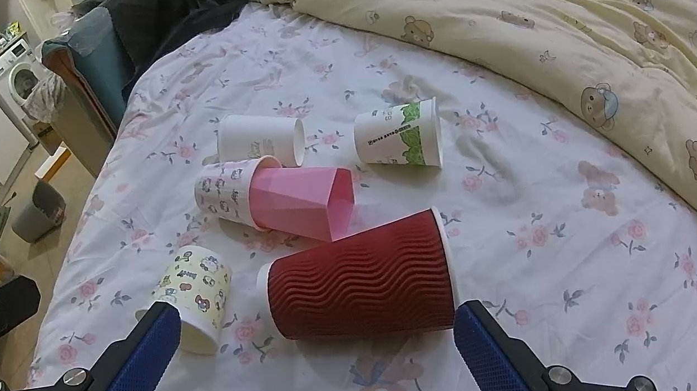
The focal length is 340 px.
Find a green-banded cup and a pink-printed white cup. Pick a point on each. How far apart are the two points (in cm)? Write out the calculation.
Green-banded cup: at (398, 139), depth: about 31.3 cm
Pink-printed white cup: at (223, 189), depth: about 31.0 cm
Difference across the image: about 16.9 cm
Depth difference = 31.3 - 31.0 = 0.3 cm
Straight-line distance = sqrt(difference across the image^2 + depth difference^2) = sqrt(16.9^2 + 0.3^2) = 16.9 cm
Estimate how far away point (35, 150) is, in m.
1.971
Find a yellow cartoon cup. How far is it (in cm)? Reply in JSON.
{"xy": [195, 296], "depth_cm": 23.9}
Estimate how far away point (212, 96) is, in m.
0.510
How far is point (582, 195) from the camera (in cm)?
25.7
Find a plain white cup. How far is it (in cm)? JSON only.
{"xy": [260, 139], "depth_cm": 34.7}
